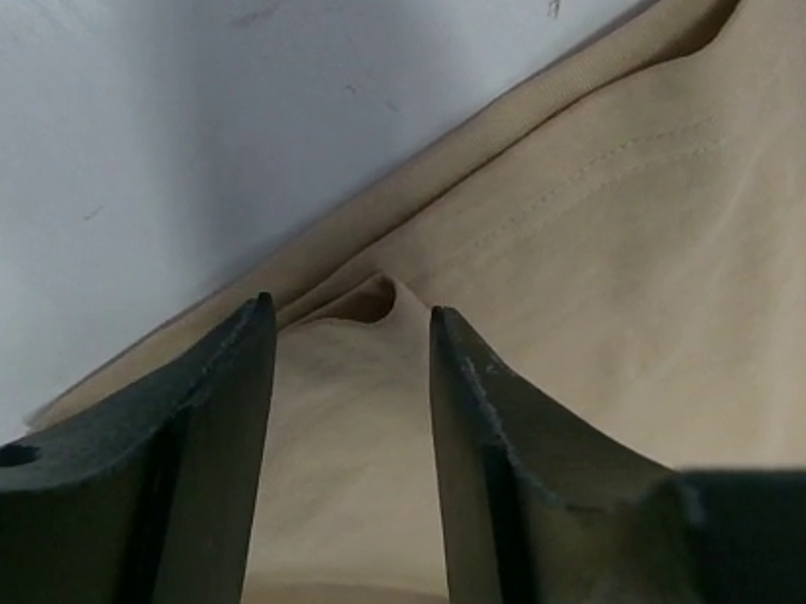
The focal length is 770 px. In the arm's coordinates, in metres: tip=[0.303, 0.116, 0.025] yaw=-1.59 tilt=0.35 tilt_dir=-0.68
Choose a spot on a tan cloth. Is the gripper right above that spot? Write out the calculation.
Tan cloth: pixel (726, 232)
Where the gripper would land: (337, 269)
Gap right in the image ≈ 0.090 m
Gap up in the image ≈ -0.001 m
Image right, in the arm's axes = (cos(yaw), sin(yaw)) = (cos(-1.59), sin(-1.59)) = (-0.019, -1.000)
Image up, in the arm's axes = (-sin(yaw), cos(yaw)) = (1.000, -0.019)
Move = gap right * image right + gap up * image up = 0.090 * (-0.019, -1.000) + (-0.001) * (1.000, -0.019) = (-0.003, -0.090) m
New position = tip + move = (0.303, 0.116) + (-0.003, -0.090) = (0.300, 0.026) m
Distance to move = sqrt((-0.003)^2 + (-0.090)^2) = 0.090 m
Lined up (within 0.02 m)? 0.090 >= 0.02, so no
